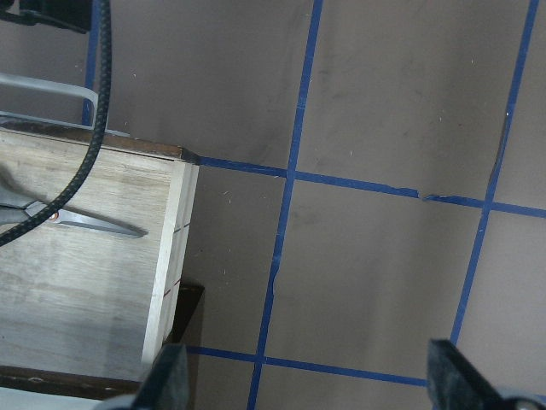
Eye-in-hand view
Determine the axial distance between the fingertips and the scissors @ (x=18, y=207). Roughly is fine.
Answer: 19 cm
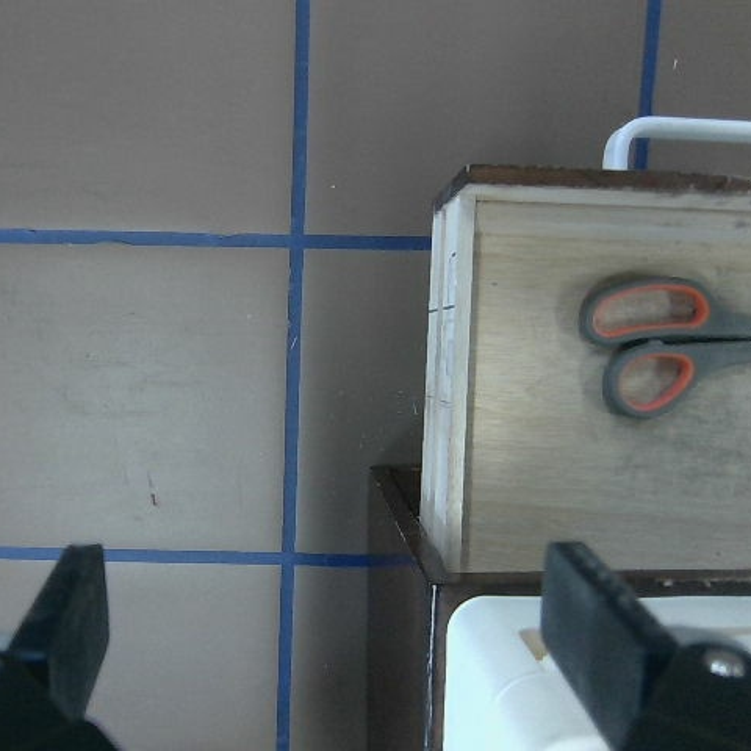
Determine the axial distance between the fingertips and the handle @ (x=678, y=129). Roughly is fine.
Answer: 24 cm
